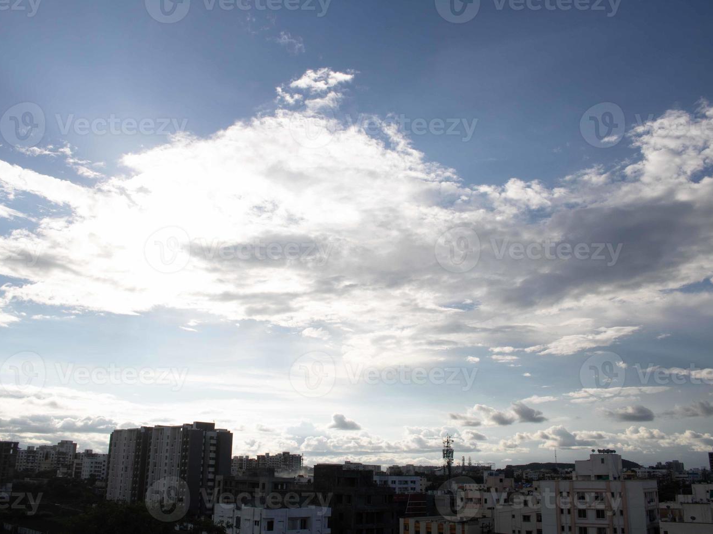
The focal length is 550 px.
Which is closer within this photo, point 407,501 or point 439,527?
point 439,527

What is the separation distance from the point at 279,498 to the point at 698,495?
169 ft

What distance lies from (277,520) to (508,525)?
22.4 m

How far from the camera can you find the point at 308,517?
52.3 metres

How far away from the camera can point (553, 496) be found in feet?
164

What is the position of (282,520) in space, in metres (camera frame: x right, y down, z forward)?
(-6.74, 23.23, 50.19)

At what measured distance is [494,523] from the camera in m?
55.4

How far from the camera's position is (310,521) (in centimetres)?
5238

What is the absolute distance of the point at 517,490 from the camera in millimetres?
68751

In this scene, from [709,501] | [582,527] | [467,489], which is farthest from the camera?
[467,489]

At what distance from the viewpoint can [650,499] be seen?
46538mm

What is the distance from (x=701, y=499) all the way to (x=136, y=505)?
202 ft

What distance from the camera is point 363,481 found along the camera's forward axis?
61125 millimetres

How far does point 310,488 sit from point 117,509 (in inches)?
866

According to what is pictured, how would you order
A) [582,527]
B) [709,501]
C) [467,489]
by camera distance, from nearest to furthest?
1. [582,527]
2. [709,501]
3. [467,489]

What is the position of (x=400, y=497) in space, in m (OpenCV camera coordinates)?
(6.20, 32.61, 77.64)

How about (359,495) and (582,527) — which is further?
(359,495)

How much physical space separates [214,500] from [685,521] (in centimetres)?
5212

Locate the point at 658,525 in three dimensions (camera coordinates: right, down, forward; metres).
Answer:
(25.31, 21.78, 46.45)

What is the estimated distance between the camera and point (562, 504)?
162 ft

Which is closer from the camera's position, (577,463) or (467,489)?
(577,463)

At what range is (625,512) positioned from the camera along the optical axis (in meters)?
45.6

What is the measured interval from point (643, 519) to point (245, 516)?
3411cm
